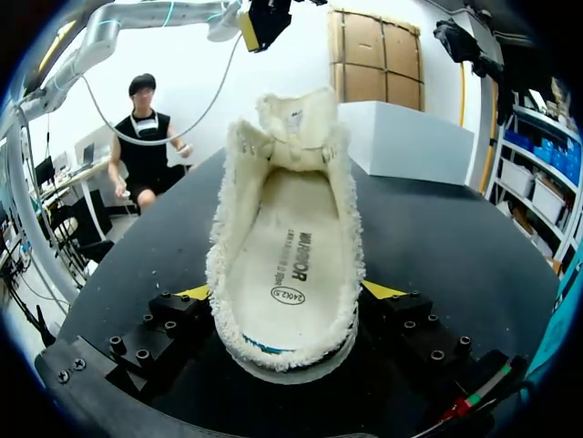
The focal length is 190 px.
### depth check: the spot at (x=196, y=204) beyond the spot at (x=136, y=258)? Reply YES or NO.
YES.

### Give me the depth of the spot at (x=377, y=291).
0.087 metres.

### Tell me the distance from the viewpoint to the spot at (x=383, y=153).
0.321 metres.

### Which one is deeper in the image, the spot at (x=429, y=216) or the spot at (x=403, y=278)?
The spot at (x=429, y=216).

### Check whether the distance from the camera to the spot at (x=338, y=79) is below 0.45 metres. Reply YES or NO.
NO.

